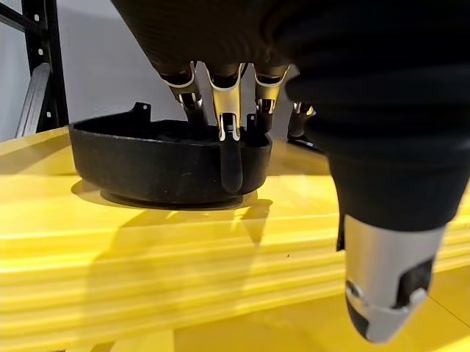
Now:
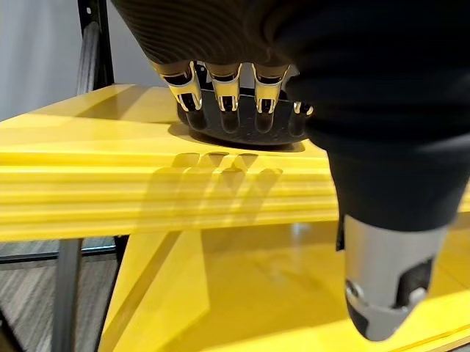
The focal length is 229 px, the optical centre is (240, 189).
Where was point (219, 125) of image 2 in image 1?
[128, 171]
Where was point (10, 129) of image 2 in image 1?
out of view
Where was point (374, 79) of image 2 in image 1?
on the gripper
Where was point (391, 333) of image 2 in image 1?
on the gripper
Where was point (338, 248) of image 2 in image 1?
on the gripper
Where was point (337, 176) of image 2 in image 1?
on the gripper
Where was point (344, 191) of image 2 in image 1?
on the gripper
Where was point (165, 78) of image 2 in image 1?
on the gripper
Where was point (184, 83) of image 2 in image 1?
on the gripper
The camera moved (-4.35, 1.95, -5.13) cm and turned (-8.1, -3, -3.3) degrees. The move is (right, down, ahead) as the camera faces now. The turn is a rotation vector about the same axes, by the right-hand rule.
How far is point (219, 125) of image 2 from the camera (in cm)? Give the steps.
Same point in image 1: (128, 171)
Lens distortion: small
Without the rotation = (128, 171) rotated by (8.1, 3, 3.3) degrees = (142, 133)
Shift in x = 142 - 219 = -77 px
Pixels from centre = 142 - 240 = -98 px
Depth = (focal length * move right - pixels from centre * move ahead) / shift = (229 * (-4.35) - (-98) * (-5.13)) / (-77) = (-996.15 - 502.74) / (-77) = -1498.89 / (-77) = 19.5 cm
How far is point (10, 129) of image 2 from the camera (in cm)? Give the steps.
Same point in image 1: out of view, so can't triangulate
Depth ~ 16.5 cm
